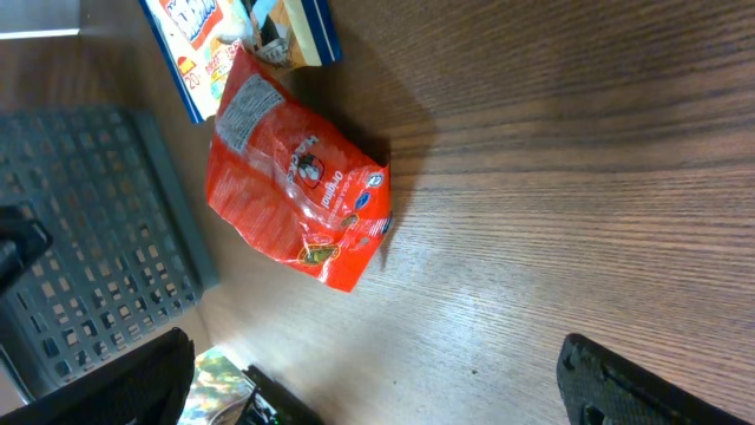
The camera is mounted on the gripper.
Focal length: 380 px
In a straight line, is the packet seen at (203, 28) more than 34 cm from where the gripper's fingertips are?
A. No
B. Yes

A

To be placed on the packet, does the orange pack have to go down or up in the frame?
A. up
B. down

A

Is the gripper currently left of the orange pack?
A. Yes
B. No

B

